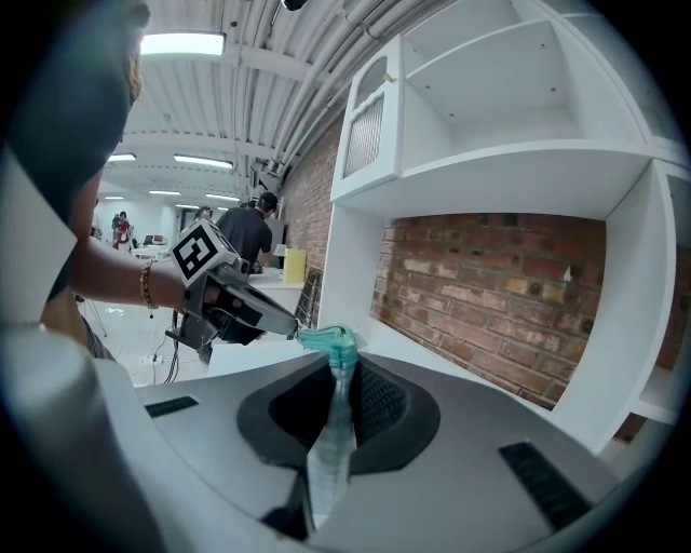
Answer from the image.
The z-distance from the camera to pixel (293,308) is 1.4 meters.
The distance between the lens and pixel (260,158) is 2.7 meters.
The straight-line distance between pixel (260,158) and pixel (239,169) is 0.8 meters.
